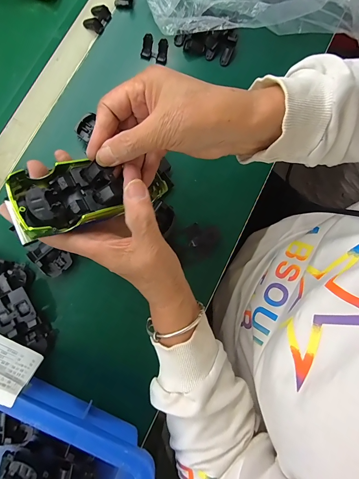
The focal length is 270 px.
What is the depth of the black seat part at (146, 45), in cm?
37.7
